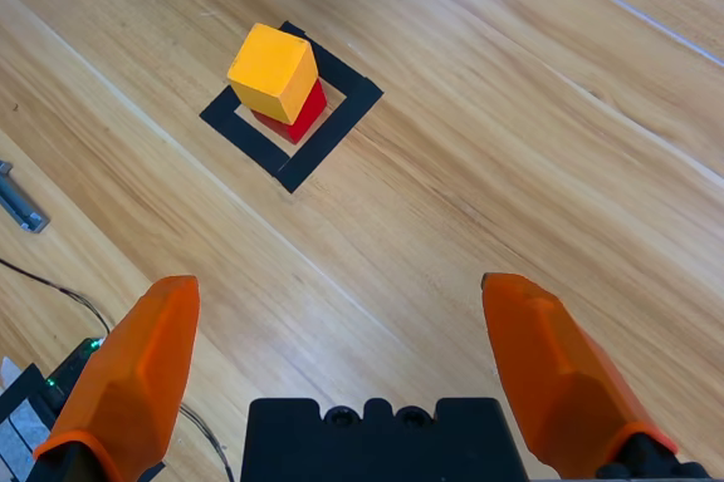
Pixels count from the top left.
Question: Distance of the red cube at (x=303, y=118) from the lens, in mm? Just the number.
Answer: 349

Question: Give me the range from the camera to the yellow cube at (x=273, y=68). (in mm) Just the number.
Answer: 297

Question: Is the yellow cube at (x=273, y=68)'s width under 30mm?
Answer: Nope

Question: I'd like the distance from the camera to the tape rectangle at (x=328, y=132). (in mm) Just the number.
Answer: 367

